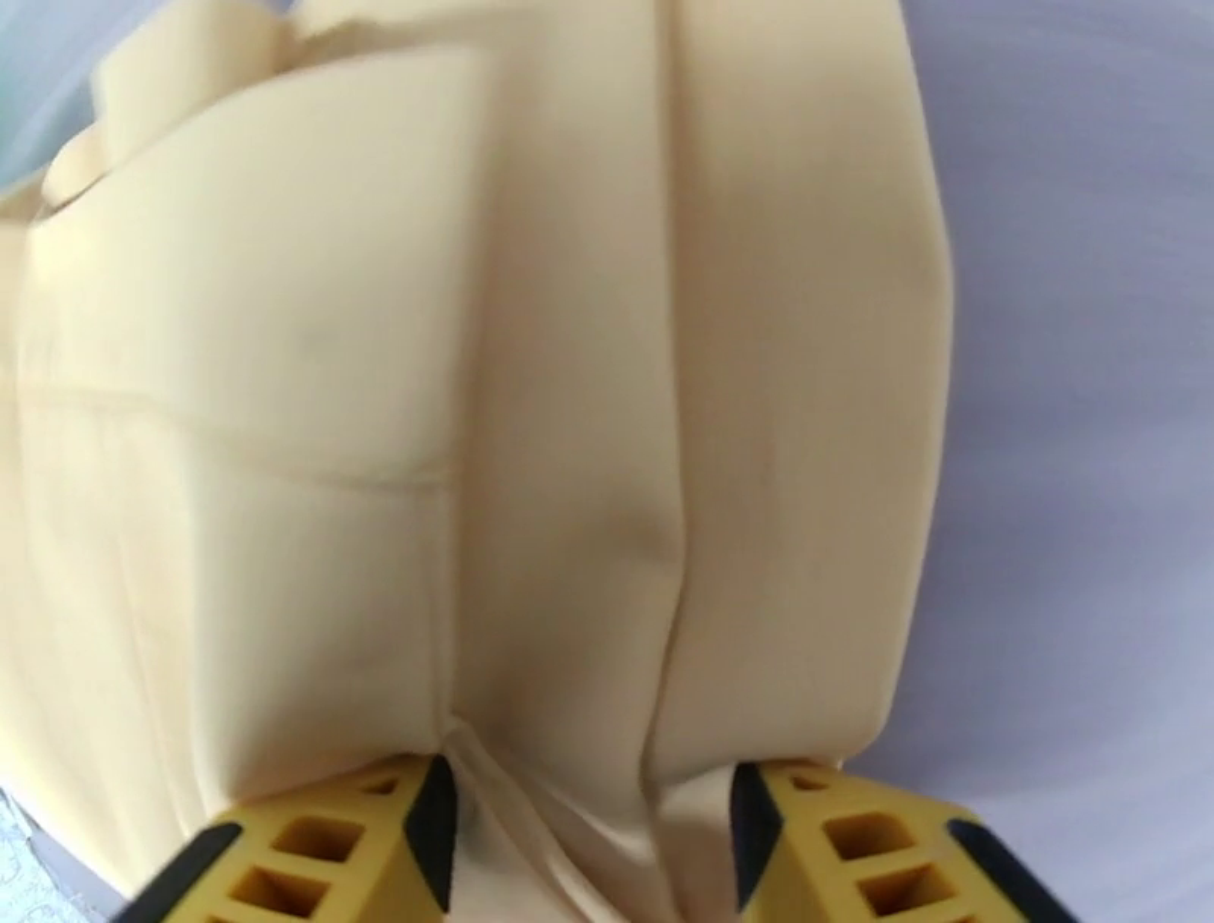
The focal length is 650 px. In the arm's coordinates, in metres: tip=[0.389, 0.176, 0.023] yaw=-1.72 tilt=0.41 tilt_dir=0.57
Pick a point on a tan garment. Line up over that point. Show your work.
Tan garment: at (562, 501)
Going straight down, the gripper lands at: (618, 786)
Offset right in the image ≈ -0.007 m
Offset up in the image ≈ 0.045 m
Image right, in the arm's axes = (cos(yaw), sin(yaw)) = (cos(-1.72), sin(-1.72)) = (-0.149, -0.989)
Image up, in the arm's axes = (-sin(yaw), cos(yaw)) = (0.989, -0.149)
Move = offset right × image right + offset up × image up = -0.007 × (-0.149, -0.989) + 0.045 × (0.989, -0.149) = (0.046, 0.000) m
New position = tip + move = (0.389, 0.176) + (0.046, 0.000) = (0.435, 0.176) m
Length of the move = √(0.046² + 0.000²) = 0.046 m
Lined up already (within 0.02 m)? 0.046 ≥ 0.02, so no
